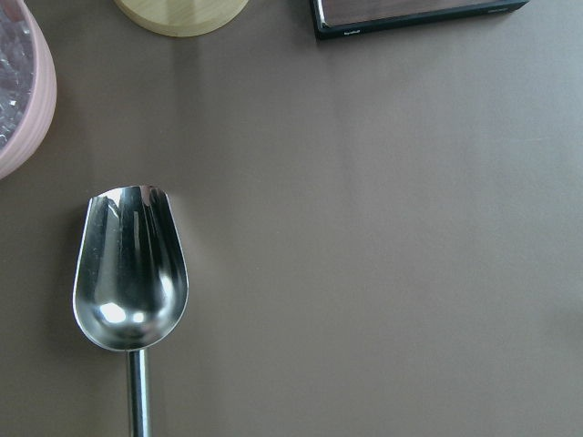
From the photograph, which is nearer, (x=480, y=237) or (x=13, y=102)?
(x=13, y=102)

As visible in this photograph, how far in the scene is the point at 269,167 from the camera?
15.86 inches

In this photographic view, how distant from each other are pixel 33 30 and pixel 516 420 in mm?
534

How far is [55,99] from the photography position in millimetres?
355

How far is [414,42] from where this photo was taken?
1.353 feet

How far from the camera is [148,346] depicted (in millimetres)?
351

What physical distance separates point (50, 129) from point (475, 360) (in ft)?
1.51

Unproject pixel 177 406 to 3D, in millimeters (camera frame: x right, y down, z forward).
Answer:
(-108, 177, 392)

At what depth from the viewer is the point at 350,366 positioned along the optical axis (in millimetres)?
401

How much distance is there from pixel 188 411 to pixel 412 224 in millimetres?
276

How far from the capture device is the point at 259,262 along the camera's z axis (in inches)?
15.74

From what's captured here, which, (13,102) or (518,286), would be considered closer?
(13,102)

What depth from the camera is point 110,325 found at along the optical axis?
1.184 feet

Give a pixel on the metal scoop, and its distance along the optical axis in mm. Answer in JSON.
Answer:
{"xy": [130, 274], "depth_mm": 375}

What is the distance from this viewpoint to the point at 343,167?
406 mm

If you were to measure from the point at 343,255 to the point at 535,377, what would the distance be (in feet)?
0.73

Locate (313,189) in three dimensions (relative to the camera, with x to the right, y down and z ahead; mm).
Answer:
(20, -26, 404)
